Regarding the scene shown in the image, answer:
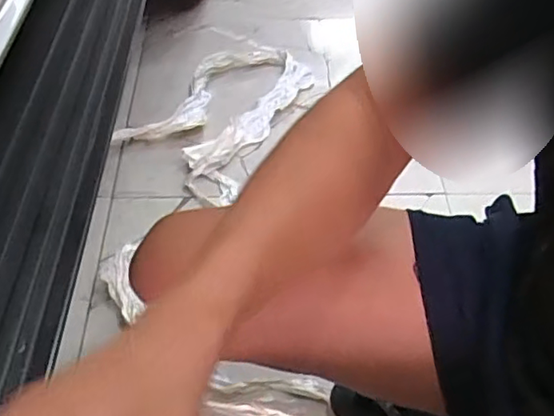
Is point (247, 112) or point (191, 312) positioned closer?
point (191, 312)

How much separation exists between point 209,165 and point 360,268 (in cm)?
59.5

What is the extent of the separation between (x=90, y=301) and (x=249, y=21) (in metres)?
0.83

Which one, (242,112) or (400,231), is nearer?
(400,231)

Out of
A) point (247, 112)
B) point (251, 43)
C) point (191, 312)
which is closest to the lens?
point (191, 312)

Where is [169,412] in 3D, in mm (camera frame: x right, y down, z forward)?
(-49, 93, 269)

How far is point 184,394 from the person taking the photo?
277 mm

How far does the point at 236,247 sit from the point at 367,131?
5.49 inches

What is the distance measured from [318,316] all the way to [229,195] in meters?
0.56

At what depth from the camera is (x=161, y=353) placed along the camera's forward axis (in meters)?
0.29

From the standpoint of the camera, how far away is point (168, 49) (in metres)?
1.38

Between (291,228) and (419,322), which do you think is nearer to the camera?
(291,228)

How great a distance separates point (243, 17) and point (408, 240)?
1040 mm

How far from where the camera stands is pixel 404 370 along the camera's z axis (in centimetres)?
55.3

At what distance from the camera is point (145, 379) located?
0.915ft

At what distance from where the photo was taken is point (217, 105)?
3.931 ft

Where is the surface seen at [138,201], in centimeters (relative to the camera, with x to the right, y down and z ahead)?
(-24.6, -1.2, 105.3)

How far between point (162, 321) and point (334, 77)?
111.0 cm

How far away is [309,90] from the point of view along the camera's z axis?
50.03 inches

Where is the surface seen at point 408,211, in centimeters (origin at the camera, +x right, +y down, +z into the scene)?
(13.5, 0.4, 61.1)

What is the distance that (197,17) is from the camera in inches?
57.48

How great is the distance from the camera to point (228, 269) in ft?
1.08

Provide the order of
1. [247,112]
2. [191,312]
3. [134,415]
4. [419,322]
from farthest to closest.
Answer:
[247,112] → [419,322] → [191,312] → [134,415]
